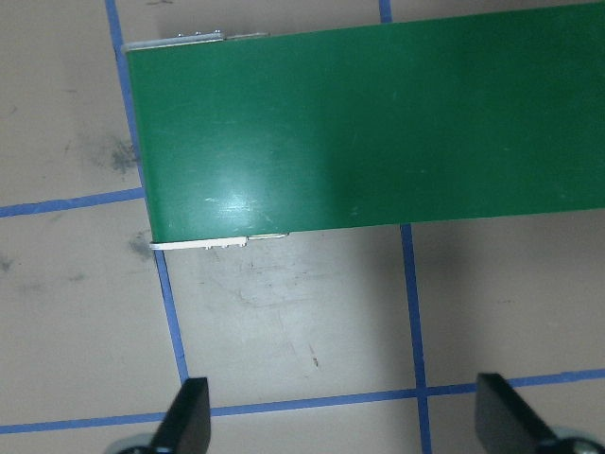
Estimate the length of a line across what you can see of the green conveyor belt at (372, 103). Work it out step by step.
True span ≈ 14.9 cm
Edge pixels: (365, 26), (385, 223)
Span in pixels = √((385 − 365)² + (223 − 26)²) = 198 px
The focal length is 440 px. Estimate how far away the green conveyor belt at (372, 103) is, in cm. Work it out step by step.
Distance from the camera = focal length × true span ÷ span in pixels = 440 × 14.9 ÷ 198 = 33.1 cm
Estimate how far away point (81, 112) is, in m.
0.415
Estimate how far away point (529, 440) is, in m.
0.110
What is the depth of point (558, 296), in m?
0.422
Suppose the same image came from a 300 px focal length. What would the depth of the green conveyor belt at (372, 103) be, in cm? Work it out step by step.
Distance from the camera = focal length × true span ÷ span in pixels = 300 × 14.9 ÷ 198 = 22.6 cm
